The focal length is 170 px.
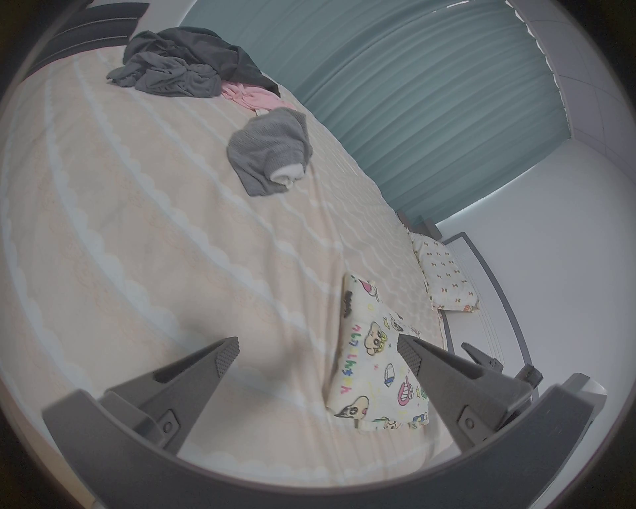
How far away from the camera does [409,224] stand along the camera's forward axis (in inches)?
61.58

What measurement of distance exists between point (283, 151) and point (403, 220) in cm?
164.6

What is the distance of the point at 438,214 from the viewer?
1.539 metres

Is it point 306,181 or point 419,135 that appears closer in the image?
point 306,181

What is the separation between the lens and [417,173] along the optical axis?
1.313m

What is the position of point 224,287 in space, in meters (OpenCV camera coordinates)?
(-0.084, 0.030, 0.145)

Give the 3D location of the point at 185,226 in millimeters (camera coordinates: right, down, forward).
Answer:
(-126, -27, 138)

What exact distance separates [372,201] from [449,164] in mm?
1091

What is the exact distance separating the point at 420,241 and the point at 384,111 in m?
1.044

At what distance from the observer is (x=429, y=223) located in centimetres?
153.4

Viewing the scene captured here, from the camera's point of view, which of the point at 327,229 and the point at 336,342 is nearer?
the point at 336,342

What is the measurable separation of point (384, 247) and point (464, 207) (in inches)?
63.10

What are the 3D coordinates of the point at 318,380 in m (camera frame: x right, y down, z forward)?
(0.002, 0.138, 0.163)

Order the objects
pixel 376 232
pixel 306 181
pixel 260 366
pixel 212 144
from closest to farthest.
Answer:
pixel 260 366
pixel 212 144
pixel 306 181
pixel 376 232

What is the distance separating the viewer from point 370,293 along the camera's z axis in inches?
9.61

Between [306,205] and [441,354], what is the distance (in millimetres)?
297

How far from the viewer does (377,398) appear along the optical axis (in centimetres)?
16.8

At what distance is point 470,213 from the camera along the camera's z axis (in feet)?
4.267

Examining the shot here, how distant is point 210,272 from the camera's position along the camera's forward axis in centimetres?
14.1

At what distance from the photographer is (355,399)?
0.487 ft

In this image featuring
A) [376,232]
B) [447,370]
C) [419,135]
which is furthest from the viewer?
[419,135]

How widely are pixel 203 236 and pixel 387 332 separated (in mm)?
267

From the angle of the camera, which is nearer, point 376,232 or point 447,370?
point 447,370
